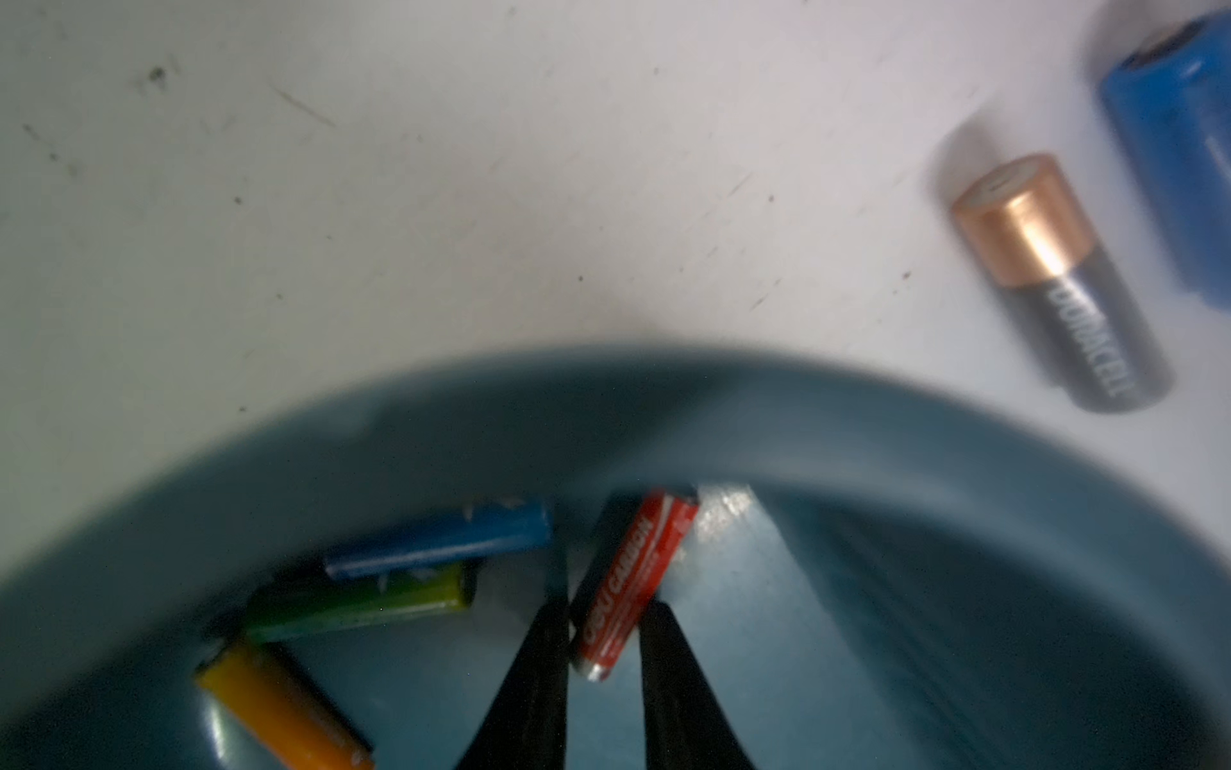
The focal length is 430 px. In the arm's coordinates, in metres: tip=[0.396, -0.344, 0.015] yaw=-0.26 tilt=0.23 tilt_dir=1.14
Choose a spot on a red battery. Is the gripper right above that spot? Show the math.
Red battery: at (629, 579)
Where the gripper would land: (610, 624)
Gap right in the image ≈ 0.004 m
Gap up in the image ≈ 0.013 m
Image right, in the arm's axes = (cos(yaw), sin(yaw)) = (cos(-0.26), sin(-0.26)) = (0.966, -0.257)
Image up, in the arm's axes = (-sin(yaw), cos(yaw)) = (0.257, 0.966)
Move = gap right × image right + gap up × image up = 0.004 × (0.966, -0.257) + 0.013 × (0.257, 0.966) = (0.007, 0.012) m
New position = tip + move = (0.396, -0.344) + (0.007, 0.012) = (0.403, -0.332) m
Distance to move = √(0.007² + 0.012²) = 0.014 m
Lined up (within 0.02 m)? 0.014 < 0.02, so yes
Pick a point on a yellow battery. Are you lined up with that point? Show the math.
Yellow battery: at (279, 706)
Where the gripper would land: (610, 624)
Gap right in the image ≈ -0.071 m
Gap up in the image ≈ -0.013 m
Image right, in the arm's axes = (cos(yaw), sin(yaw)) = (cos(-0.26), sin(-0.26)) = (0.966, -0.257)
Image up, in the arm's axes = (-sin(yaw), cos(yaw)) = (0.257, 0.966)
Move = gap right × image right + gap up × image up = -0.071 × (0.966, -0.257) + (-0.013) × (0.257, 0.966) = (-0.072, 0.006) m
New position = tip + move = (0.396, -0.344) + (-0.072, 0.006) = (0.324, -0.338) m
Distance to move = √((-0.072)² + 0.006²) = 0.072 m
Lined up (within 0.02 m)? 0.072 ≥ 0.02, so no
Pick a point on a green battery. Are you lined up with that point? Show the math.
Green battery: at (360, 604)
Where the gripper would land: (610, 624)
Gap right in the image ≈ -0.049 m
Gap up in the image ≈ 0.012 m
Image right, in the arm's axes = (cos(yaw), sin(yaw)) = (cos(-0.26), sin(-0.26)) = (0.966, -0.257)
Image up, in the arm's axes = (-sin(yaw), cos(yaw)) = (0.257, 0.966)
Move = gap right × image right + gap up × image up = -0.049 × (0.966, -0.257) + 0.012 × (0.257, 0.966) = (-0.044, 0.024) m
New position = tip + move = (0.396, -0.344) + (-0.044, 0.024) = (0.352, -0.320) m
Distance to move = √((-0.044)² + 0.024²) = 0.050 m
Lined up (within 0.02 m)? 0.050 ≥ 0.02, so no
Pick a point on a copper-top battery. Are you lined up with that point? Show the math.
Copper-top battery: at (1058, 280)
Where the gripper would land: (610, 624)
Gap right in the image ≈ 0.078 m
Gap up in the image ≈ 0.069 m
Image right, in the arm's axes = (cos(yaw), sin(yaw)) = (cos(-0.26), sin(-0.26)) = (0.966, -0.257)
Image up, in the arm's axes = (-sin(yaw), cos(yaw)) = (0.257, 0.966)
Move = gap right × image right + gap up × image up = 0.078 × (0.966, -0.257) + 0.069 × (0.257, 0.966) = (0.093, 0.047) m
New position = tip + move = (0.396, -0.344) + (0.093, 0.047) = (0.489, -0.297) m
Distance to move = √(0.093² + 0.047²) = 0.104 m
Lined up (within 0.02 m)? 0.104 ≥ 0.02, so no
